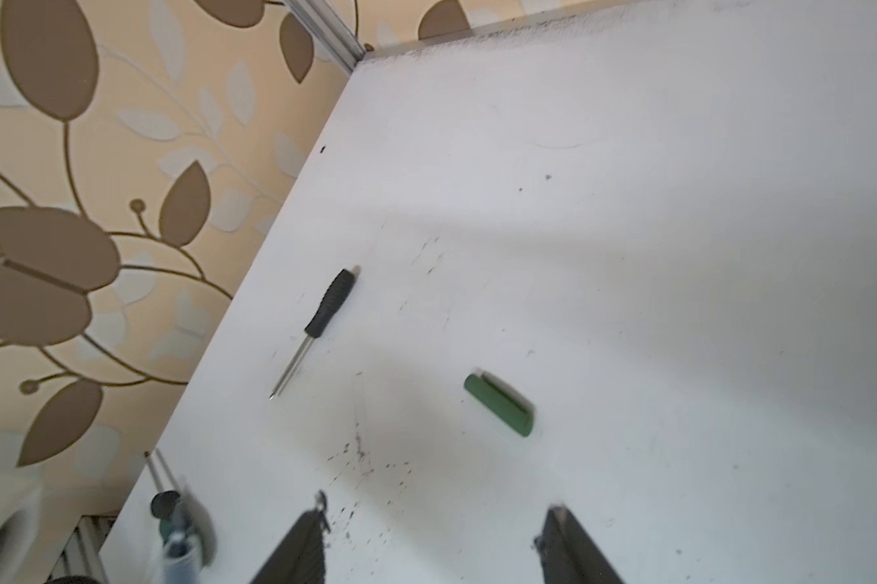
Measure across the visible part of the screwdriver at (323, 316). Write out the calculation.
Physical size ~ 14.0 cm
Endpoints: (279, 393), (350, 270)
Size in pixels = sqrt((350 - 279)**2 + (393 - 270)**2) = 142 px
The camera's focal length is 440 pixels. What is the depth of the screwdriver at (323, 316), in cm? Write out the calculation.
Distance = focal length * physical size / size in pixels = 440 * 14.0 / 142 = 43.4 cm
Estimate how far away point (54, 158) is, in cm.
49.0
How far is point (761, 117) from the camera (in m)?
0.286
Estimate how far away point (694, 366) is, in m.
0.250
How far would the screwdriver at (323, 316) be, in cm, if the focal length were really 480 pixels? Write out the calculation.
Distance = focal length * physical size / size in pixels = 480 * 14.0 / 142 = 47.3 cm
